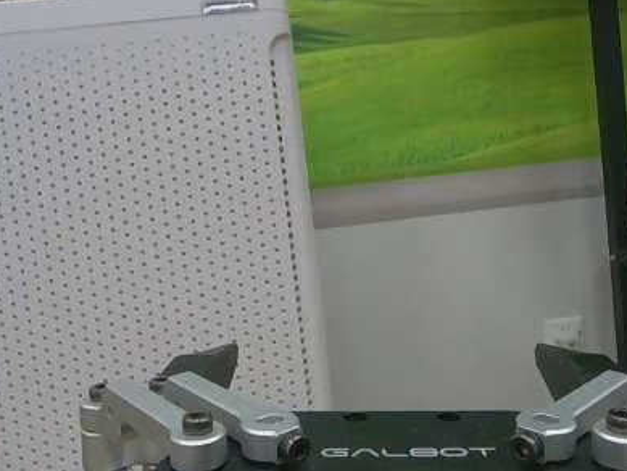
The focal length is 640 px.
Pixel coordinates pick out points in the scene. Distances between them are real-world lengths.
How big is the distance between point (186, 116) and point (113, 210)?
0.149m

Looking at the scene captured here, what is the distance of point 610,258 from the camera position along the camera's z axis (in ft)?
4.013

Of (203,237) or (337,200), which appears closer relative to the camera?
(203,237)

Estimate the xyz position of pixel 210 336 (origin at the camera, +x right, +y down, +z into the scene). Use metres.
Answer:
(-0.131, 0.129, 0.831)

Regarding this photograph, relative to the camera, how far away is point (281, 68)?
31.64 inches

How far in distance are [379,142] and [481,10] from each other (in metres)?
0.350

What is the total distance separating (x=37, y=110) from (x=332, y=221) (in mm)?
670

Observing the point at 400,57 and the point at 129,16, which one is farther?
the point at 400,57

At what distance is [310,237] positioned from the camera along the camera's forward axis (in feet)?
2.813

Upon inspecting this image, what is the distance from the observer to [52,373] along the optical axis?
2.749 ft

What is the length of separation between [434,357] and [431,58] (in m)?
0.636

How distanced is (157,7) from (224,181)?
231 millimetres

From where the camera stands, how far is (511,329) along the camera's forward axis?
135.8cm

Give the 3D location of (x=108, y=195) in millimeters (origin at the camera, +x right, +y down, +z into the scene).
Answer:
(-256, -50, 814)

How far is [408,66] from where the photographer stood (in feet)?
4.277

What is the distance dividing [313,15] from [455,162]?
0.425 metres

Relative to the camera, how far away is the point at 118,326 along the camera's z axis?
83.1 cm

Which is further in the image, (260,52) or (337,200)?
(337,200)

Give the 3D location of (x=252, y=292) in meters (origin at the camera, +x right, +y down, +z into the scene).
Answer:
(-0.077, 0.073, 0.825)

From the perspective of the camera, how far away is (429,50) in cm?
130.0

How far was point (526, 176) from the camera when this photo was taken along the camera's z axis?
4.343ft
